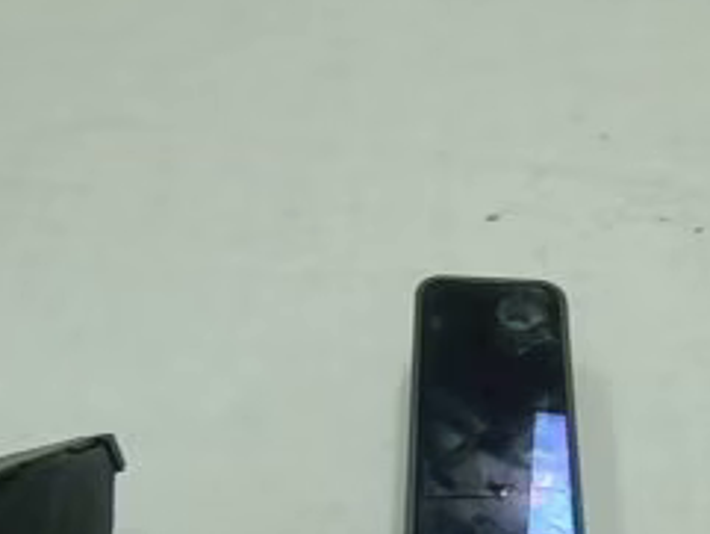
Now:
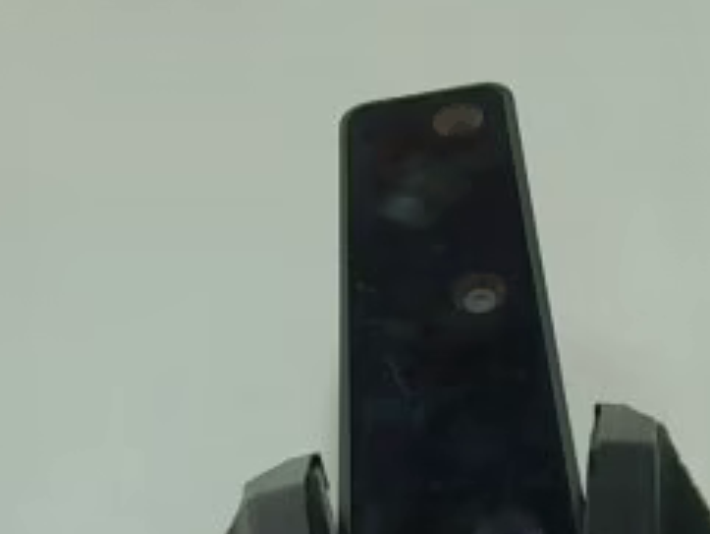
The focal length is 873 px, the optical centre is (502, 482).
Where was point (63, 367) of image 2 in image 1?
[50, 389]
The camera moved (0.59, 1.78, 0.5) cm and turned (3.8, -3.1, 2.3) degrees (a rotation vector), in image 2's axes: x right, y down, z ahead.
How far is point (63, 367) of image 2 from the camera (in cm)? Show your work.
In image 1: (50, 389)
Lens distortion: small
Without the rotation = (50, 389) rotated by (-3.8, 3.1, -2.3) degrees = (108, 466)
Parallax in y = 466 - 367 = 99 px
Pixels from centre = 466 - 482 = -16 px
Depth = (focal length · move down - pixels from centre · move ahead) / parallax = (873 · 1.78 - (-16) · 0.5) / 99 = (1553.94 - (-8)) / 99 = 1561.94 / 99 = 15.8 cm
